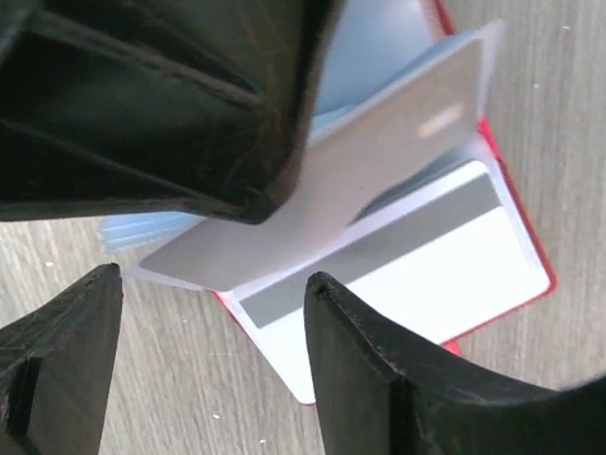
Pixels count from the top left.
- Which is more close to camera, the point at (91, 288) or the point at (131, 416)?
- The point at (91, 288)
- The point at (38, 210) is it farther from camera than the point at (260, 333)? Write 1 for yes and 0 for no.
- 0
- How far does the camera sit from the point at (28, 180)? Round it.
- 6 cm
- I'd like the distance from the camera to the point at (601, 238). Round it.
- 21 cm
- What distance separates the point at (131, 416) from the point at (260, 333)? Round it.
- 8 cm
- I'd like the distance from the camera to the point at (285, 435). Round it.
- 23 cm
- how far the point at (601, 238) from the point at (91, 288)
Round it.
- 17 cm
